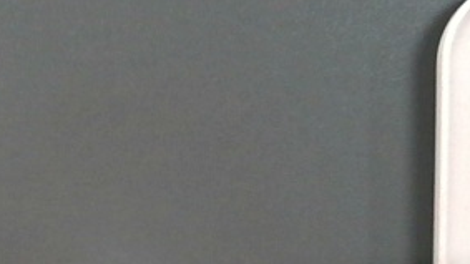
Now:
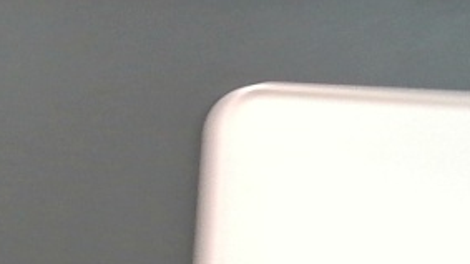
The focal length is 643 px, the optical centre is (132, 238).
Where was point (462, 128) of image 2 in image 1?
out of view
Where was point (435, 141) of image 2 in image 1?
out of view
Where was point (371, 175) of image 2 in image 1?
out of view
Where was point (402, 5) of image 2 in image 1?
out of view
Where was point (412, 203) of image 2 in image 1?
out of view
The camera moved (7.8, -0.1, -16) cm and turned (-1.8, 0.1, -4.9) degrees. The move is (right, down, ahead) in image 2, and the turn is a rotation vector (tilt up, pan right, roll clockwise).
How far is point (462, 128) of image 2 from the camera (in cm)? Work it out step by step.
Match in image 1: out of view, so can't triangulate
Depth by eye ≈ 43.7 cm
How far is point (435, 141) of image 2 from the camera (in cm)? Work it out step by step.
Match in image 1: out of view, so can't triangulate
Depth by eye ≈ 43.9 cm
